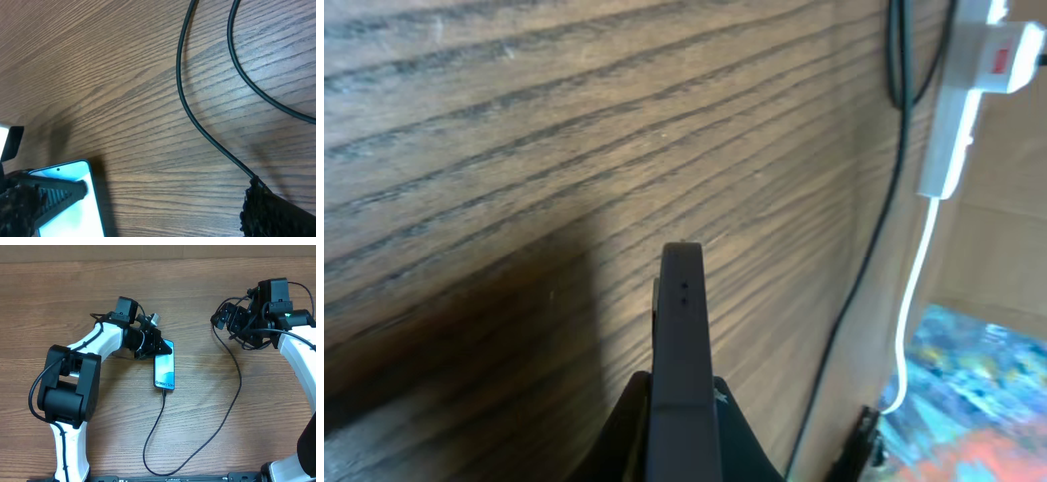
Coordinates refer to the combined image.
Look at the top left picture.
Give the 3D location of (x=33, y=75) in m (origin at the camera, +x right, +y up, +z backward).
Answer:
(-0.205, 0.071, -0.338)

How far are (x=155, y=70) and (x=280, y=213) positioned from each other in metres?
0.196

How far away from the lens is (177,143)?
0.240 meters

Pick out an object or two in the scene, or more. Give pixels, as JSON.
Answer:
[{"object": "cable", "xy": [198, 125]}]

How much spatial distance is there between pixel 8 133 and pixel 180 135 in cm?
18.9

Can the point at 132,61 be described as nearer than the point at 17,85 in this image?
Yes

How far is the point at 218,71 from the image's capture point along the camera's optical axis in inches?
8.48

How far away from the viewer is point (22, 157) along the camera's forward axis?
0.370m

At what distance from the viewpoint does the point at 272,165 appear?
0.663 feet

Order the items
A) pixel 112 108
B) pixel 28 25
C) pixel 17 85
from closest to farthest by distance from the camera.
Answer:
1. pixel 112 108
2. pixel 28 25
3. pixel 17 85

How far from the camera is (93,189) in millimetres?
261

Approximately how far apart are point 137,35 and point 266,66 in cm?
14.3

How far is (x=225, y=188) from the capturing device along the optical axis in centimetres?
22.2

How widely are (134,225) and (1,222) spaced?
0.763 feet

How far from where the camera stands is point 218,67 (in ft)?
0.705

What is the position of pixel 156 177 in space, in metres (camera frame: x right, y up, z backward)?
(-0.002, -0.070, -0.255)

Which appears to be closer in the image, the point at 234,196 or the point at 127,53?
the point at 234,196

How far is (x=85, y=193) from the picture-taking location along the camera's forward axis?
0.263 m
